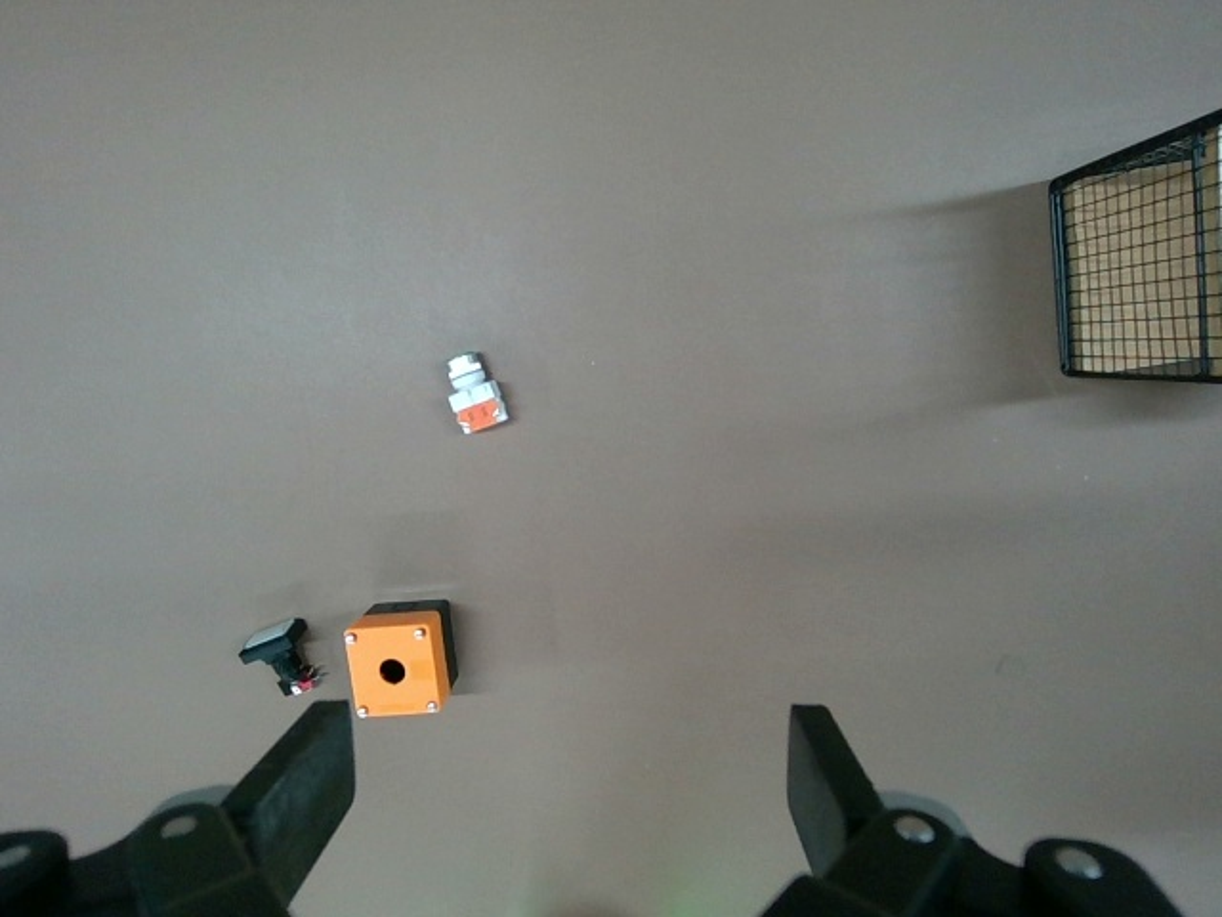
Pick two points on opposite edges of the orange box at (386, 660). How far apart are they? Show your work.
Actual size ~ 8.3 cm
Edges: (350, 664), (452, 653)
Apparent size = sqrt((452 - 350)**2 + (664 - 653)**2) = 103 px
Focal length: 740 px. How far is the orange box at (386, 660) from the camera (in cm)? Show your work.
Depth = focal length * actual size / apparent size = 740 * 8.3 / 103 = 59.6 cm
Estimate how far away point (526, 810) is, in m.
0.69
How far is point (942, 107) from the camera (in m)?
0.58
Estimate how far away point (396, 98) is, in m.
0.59
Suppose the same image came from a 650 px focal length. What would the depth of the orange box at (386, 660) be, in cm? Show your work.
Depth = focal length * actual size / apparent size = 650 * 8.3 / 103 = 52.4 cm
